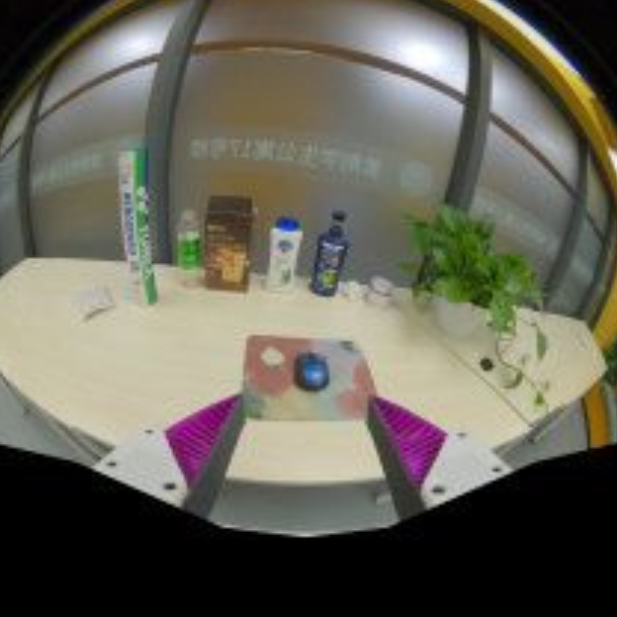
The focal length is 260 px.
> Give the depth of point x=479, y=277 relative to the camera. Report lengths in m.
0.542 m
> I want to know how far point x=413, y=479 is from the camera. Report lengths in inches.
2.9 in
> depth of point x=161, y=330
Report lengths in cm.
51.5 cm
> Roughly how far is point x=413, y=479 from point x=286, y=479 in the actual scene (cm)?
31.7 cm
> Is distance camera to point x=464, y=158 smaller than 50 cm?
No
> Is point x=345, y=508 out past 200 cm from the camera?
No
